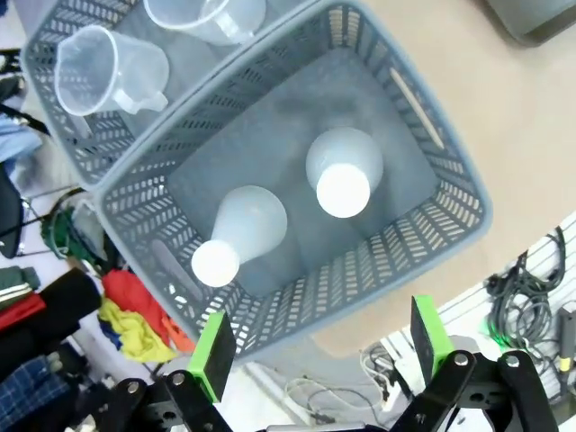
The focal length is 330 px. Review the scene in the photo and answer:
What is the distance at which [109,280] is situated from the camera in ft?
4.472

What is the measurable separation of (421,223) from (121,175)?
0.973ft

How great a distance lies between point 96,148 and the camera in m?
0.319

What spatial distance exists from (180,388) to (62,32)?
1.375 feet

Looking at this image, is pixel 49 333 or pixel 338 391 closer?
pixel 49 333

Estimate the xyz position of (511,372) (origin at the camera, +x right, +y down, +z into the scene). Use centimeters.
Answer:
(6.5, 4.4, 7.3)

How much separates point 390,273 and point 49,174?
6.329 feet

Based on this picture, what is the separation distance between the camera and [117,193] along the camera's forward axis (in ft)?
0.997

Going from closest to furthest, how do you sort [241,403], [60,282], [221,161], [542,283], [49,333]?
1. [221,161]
2. [542,283]
3. [49,333]
4. [60,282]
5. [241,403]

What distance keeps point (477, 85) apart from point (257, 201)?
28.6cm

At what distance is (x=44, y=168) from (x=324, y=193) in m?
1.934

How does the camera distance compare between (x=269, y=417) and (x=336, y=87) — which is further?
(x=269, y=417)

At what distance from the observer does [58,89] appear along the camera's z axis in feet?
0.873

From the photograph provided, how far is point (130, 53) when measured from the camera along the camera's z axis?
27.7 centimetres

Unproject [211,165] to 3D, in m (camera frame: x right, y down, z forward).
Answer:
(-0.096, -0.068, 0.384)

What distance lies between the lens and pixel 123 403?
8.2cm

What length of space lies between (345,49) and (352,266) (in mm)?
236

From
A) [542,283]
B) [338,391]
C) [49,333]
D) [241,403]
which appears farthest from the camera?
[338,391]

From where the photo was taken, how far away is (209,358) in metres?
0.111

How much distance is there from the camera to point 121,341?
1.362m

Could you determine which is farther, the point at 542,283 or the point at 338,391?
the point at 338,391

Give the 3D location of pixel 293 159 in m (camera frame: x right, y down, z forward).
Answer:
(0.004, -0.070, 0.367)

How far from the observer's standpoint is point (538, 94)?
29.5cm
